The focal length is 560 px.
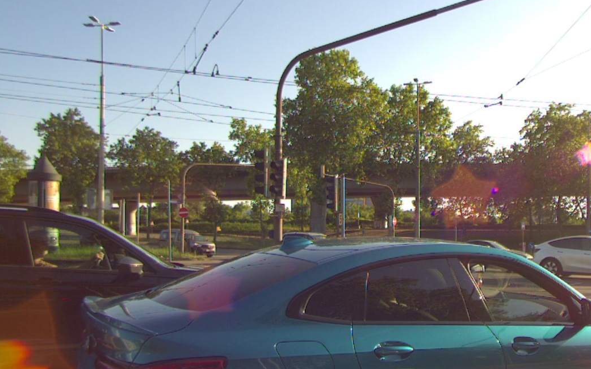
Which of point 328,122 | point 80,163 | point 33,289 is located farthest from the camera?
point 80,163

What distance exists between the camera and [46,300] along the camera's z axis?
491cm

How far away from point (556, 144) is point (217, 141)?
38480 mm

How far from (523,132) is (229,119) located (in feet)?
124

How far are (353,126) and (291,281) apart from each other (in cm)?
4371

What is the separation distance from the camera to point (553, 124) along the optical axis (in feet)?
215

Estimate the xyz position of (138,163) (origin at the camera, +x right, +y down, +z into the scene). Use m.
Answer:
(-20.19, -2.44, 77.10)

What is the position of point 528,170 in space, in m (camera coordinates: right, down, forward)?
(30.12, -1.81, 69.44)

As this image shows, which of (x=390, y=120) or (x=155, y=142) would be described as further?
(x=155, y=142)

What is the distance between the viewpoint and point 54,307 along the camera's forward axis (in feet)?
16.3

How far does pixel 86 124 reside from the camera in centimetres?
7689

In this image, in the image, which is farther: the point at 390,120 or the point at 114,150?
the point at 114,150

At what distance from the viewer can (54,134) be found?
7165cm

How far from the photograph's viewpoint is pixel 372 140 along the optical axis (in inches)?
2218

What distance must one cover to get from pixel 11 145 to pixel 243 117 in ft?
145

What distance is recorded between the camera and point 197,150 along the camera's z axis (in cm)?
6073

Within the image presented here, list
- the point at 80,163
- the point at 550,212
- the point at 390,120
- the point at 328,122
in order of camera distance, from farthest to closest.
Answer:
the point at 80,163
the point at 550,212
the point at 390,120
the point at 328,122

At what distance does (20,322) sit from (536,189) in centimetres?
6864

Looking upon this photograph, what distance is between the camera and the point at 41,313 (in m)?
4.93

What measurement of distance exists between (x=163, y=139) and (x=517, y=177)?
4859 centimetres

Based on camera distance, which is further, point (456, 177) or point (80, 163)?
point (80, 163)

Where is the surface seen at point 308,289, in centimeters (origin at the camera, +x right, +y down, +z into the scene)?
(7, 50, 277)

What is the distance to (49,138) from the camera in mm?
71264
